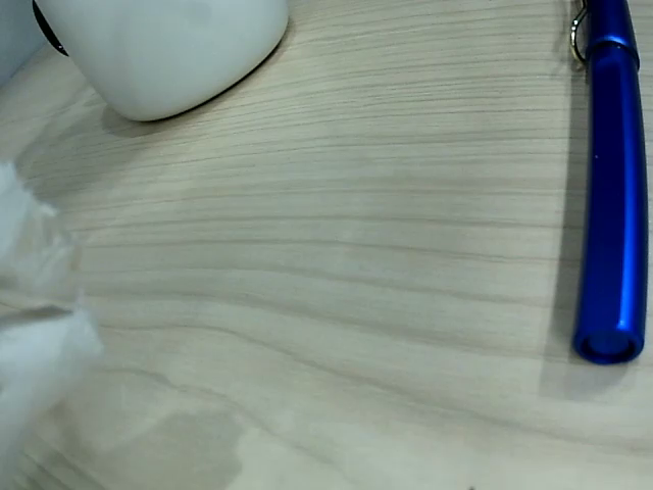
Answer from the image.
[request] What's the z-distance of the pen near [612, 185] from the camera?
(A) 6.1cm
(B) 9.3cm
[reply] (B) 9.3cm
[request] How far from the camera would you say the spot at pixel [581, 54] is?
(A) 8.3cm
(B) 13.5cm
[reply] (B) 13.5cm
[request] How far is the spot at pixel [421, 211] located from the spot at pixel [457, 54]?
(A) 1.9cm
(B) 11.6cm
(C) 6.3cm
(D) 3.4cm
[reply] (C) 6.3cm
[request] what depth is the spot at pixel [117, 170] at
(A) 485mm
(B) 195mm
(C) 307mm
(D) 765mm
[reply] (B) 195mm
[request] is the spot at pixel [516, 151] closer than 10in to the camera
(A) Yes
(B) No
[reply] (A) Yes
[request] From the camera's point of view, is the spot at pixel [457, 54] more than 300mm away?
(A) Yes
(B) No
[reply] (B) No
